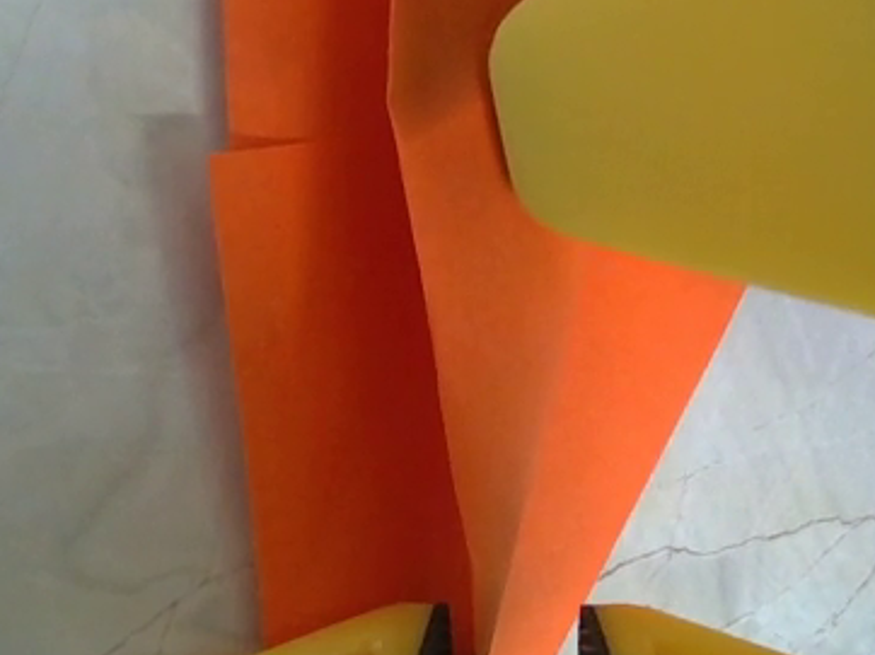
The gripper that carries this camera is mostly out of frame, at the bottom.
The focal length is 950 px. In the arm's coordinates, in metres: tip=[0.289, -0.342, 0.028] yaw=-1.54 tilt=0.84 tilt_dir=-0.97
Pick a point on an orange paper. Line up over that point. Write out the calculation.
Orange paper: at (462, 380)
Going straight down, the gripper lands at: (471, 633)
Gap right in the picture ≈ -0.001 m
Gap up in the picture ≈ 0.026 m
Picture right, in the arm's axes = (cos(yaw), sin(yaw)) = (cos(-1.54), sin(-1.54)) = (0.031, -1.000)
Picture up, in the arm's axes = (-sin(yaw), cos(yaw)) = (1.000, 0.031)
Move = gap right × picture right + gap up × picture up = -0.001 × (0.031, -1.000) + 0.026 × (1.000, 0.031) = (0.026, 0.002) m
Target = tip + move = (0.289, -0.342) + (0.026, 0.002) = (0.315, -0.340) m
Distance to move = √(0.026² + 0.002²) = 0.026 m
Lined up before the move (within 0.02 m)? 0.026 ≥ 0.02, so no
